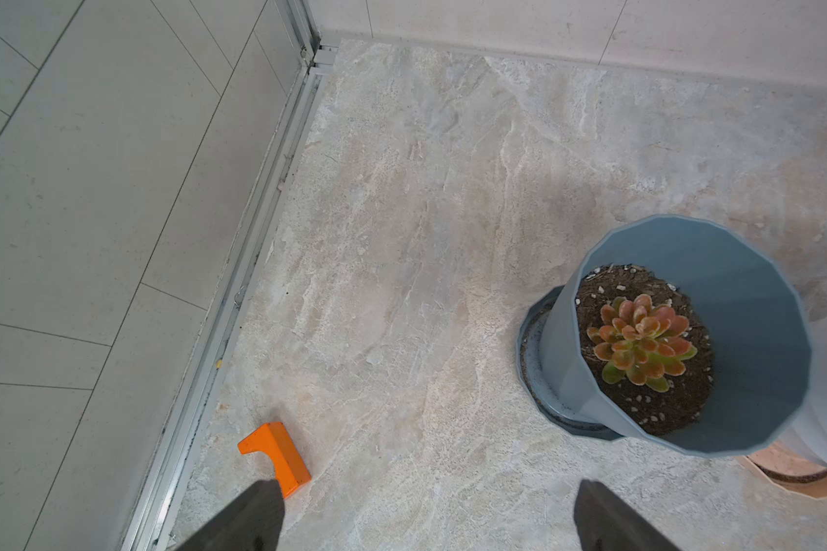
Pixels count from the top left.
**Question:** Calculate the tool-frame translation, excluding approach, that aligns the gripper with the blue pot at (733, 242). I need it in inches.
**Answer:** right 7.8; up 1.1

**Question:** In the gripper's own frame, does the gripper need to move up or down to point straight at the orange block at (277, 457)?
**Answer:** down

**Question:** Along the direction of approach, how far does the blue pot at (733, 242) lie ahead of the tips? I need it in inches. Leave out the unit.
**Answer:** 5.7

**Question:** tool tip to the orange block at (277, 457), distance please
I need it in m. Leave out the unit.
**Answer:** 0.230

